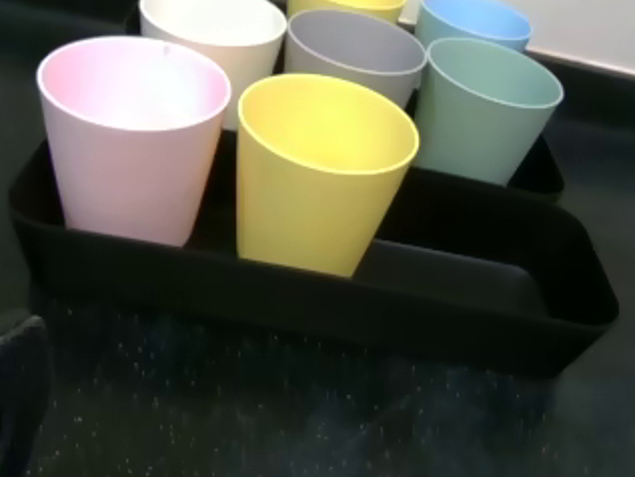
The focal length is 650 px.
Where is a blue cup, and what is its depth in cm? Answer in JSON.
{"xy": [493, 15], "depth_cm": 44.7}
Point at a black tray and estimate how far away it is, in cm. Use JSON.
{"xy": [503, 255], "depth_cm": 35.5}
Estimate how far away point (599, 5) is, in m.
0.479
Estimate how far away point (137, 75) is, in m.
0.291
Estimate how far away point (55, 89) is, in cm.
26.4
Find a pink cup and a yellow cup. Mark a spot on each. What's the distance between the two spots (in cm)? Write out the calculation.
Pink cup: pixel (133, 91), depth ≈ 29.2 cm
Yellow cup: pixel (329, 141), depth ≈ 30.3 cm
Gap across the image ≈ 9.1 cm
Depth gap = 30.3 − 29.2 = 1.1 cm
Total distance = √(gap across the image² + depth gap²) = √(9.1² + 1.1²) = 9.2 cm
